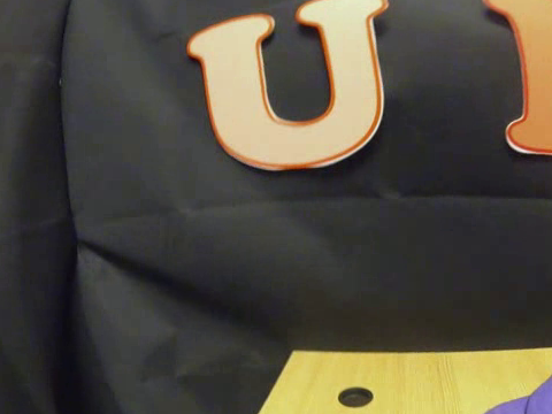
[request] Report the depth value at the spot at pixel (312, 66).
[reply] Approx. 53.1 centimeters.
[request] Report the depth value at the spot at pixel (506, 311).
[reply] Approx. 52.1 centimeters.
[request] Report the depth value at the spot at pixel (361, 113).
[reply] Approx. 52.1 centimeters.
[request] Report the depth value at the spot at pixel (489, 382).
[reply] Approx. 45.9 centimeters.
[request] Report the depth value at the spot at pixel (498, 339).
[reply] Approx. 53.8 centimeters.
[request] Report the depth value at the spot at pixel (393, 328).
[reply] Approx. 59.5 centimeters.
